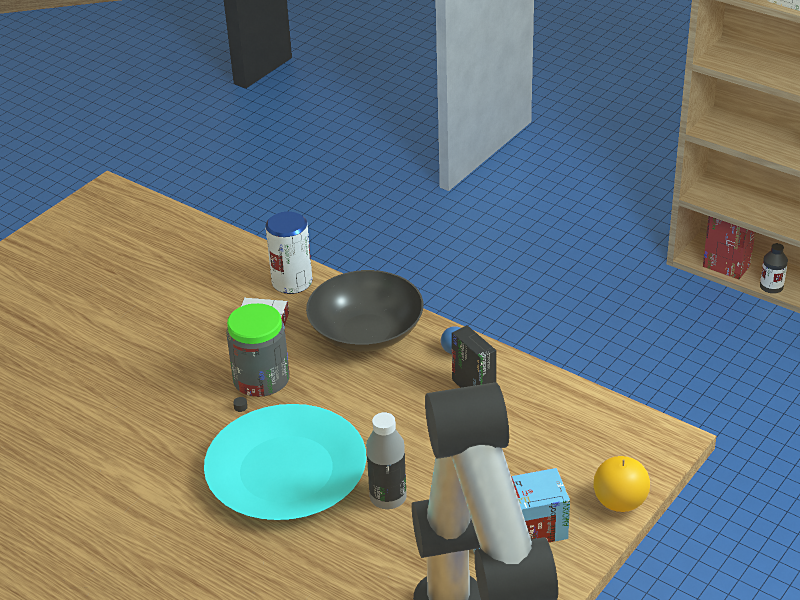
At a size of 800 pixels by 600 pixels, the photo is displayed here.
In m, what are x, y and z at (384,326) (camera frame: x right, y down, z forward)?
(-0.024, 0.041, 2.353)

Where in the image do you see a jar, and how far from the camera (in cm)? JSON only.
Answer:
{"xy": [257, 350], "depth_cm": 217.9}

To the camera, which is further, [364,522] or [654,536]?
[654,536]

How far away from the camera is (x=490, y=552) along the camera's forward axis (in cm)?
155.5

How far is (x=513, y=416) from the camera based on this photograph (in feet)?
7.190

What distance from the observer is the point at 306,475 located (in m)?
2.108

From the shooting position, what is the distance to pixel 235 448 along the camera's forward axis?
7.040ft

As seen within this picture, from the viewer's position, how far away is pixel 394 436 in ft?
6.544

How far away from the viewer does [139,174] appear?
430.9 cm

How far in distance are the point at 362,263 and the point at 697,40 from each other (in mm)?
1041

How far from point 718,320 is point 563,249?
1.541 feet

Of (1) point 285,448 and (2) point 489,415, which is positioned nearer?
(2) point 489,415

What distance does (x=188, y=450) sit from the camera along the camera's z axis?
2.161 meters

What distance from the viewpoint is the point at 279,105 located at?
15.002 ft

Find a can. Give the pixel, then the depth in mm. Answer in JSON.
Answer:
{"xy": [289, 252], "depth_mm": 2373}

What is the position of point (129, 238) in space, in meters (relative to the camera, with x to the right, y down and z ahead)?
(-0.460, -0.105, 2.564)

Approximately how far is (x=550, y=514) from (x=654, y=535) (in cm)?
128.2

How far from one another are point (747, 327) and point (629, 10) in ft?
5.327

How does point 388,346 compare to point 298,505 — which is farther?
point 388,346
